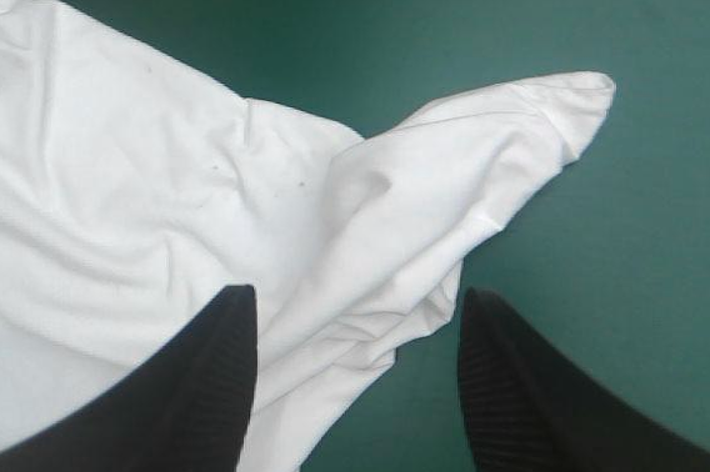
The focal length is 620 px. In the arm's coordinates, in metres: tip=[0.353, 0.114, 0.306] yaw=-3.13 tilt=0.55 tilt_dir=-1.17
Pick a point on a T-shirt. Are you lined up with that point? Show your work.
T-shirt: pixel (114, 172)
Where the gripper would land: (437, 285)
Offset right in the image ≈ -0.200 m
Offset up in the image ≈ 0.063 m
Image right, in the arm's axes = (cos(yaw), sin(yaw)) = (cos(-3.13), sin(-3.13)) = (-1.000, -0.012)
Image up, in the arm's axes = (-sin(yaw), cos(yaw)) = (0.012, -1.000)
Move = offset right × image right + offset up × image up = -0.200 × (-1.000, -0.012) + 0.063 × (0.012, -1.000) = (0.201, -0.061) m
Goal = tip + move = (0.353, 0.114) + (0.201, -0.061) = (0.554, 0.053) m
Distance to move = √(0.201² + (-0.061)²) = 0.210 m
Lined up (within 0.02 m)? 0.210 ≥ 0.02, so no
